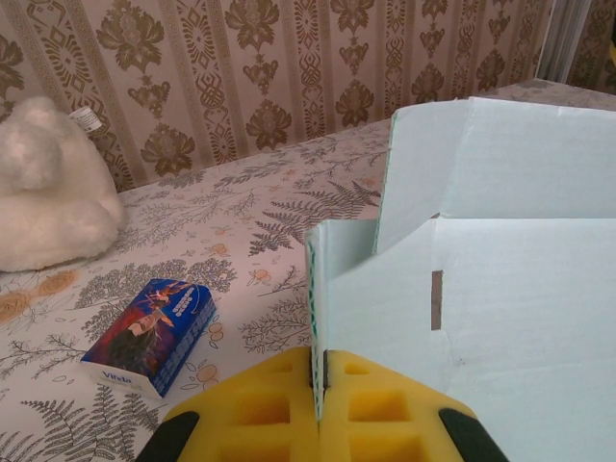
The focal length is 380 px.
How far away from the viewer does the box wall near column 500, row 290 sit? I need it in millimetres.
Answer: 128 millimetres
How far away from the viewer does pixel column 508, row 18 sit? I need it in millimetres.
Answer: 624 millimetres
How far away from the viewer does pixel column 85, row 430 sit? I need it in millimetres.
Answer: 218 millimetres
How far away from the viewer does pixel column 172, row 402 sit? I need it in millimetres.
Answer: 228 millimetres
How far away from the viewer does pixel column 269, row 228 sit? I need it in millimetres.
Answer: 367 millimetres
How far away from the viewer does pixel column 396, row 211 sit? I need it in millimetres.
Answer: 107 millimetres
